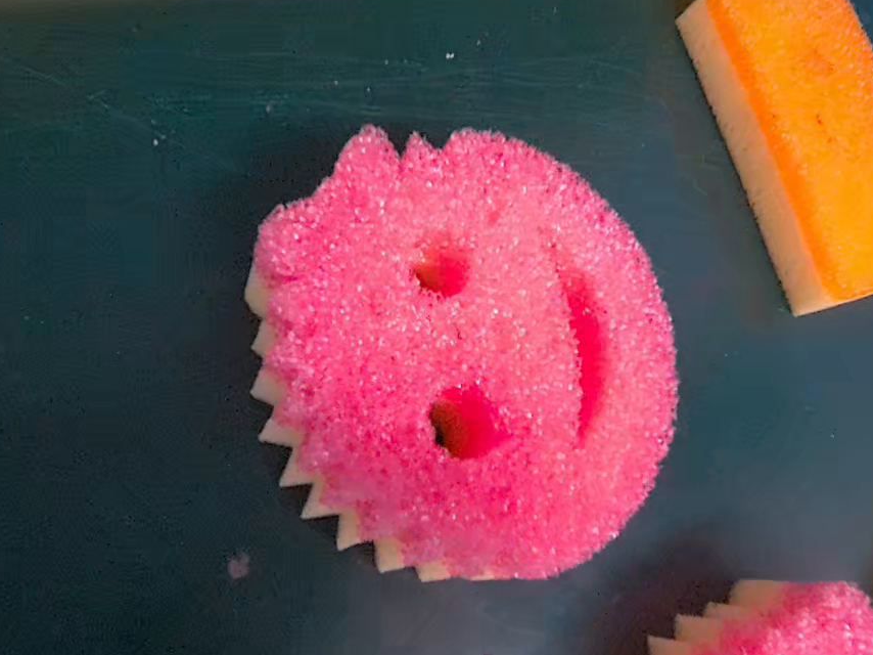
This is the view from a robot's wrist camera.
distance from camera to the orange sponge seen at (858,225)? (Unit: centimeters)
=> Around 23.3 cm.
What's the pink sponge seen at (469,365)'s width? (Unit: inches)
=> 3.9 in or so.
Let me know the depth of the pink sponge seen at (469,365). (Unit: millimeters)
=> 153 mm from the camera.
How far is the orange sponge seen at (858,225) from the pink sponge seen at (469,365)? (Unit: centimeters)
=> That's roughly 16.3 cm.
